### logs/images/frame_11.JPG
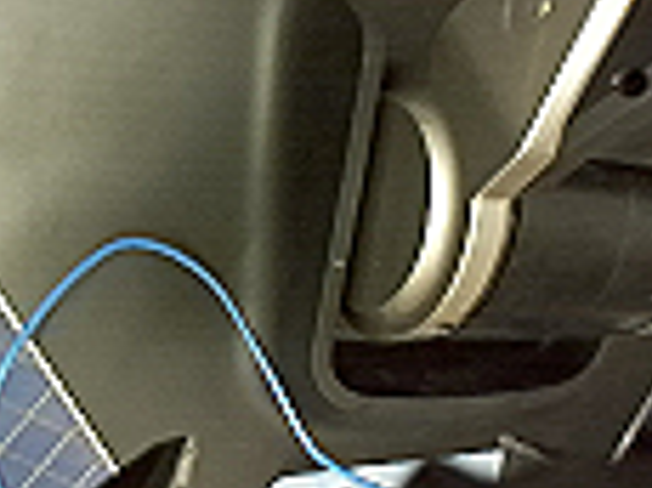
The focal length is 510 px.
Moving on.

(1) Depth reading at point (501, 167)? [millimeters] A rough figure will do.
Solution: 196 millimetres.
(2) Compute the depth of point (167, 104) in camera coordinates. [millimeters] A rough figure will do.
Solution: 237 millimetres.
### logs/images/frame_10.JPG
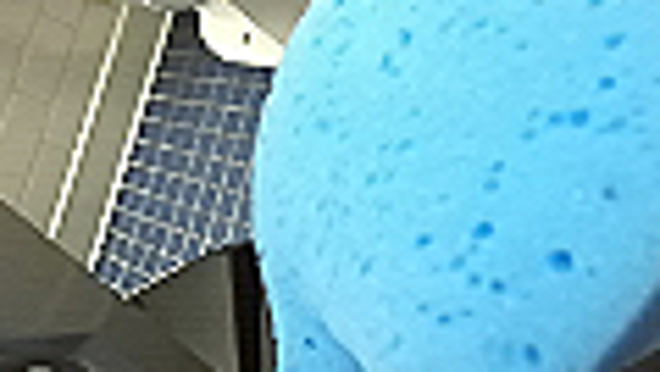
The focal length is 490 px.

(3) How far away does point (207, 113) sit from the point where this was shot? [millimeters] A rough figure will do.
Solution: 949 millimetres.
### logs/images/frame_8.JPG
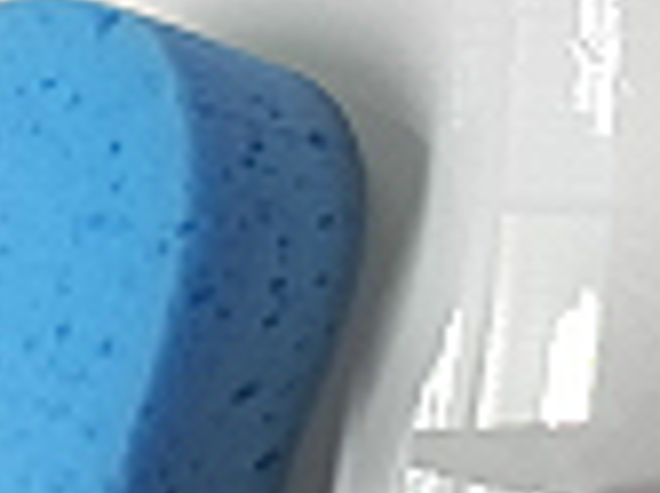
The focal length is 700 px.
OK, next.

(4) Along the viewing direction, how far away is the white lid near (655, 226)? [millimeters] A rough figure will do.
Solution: 140 millimetres.
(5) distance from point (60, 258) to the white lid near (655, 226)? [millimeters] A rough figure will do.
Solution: 113 millimetres.
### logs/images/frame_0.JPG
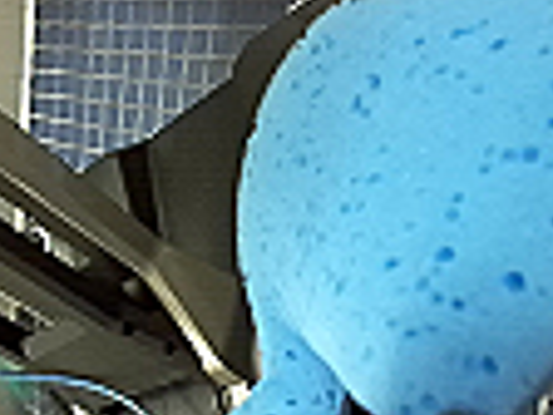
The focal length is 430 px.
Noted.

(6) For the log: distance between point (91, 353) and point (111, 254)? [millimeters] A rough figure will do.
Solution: 73 millimetres.
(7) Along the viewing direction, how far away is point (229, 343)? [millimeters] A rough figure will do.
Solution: 328 millimetres.
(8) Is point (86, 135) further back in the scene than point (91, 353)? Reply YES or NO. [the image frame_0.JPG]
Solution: YES.
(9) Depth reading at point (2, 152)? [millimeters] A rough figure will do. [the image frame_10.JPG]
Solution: 859 millimetres.
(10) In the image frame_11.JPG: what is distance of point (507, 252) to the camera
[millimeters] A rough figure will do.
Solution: 213 millimetres.
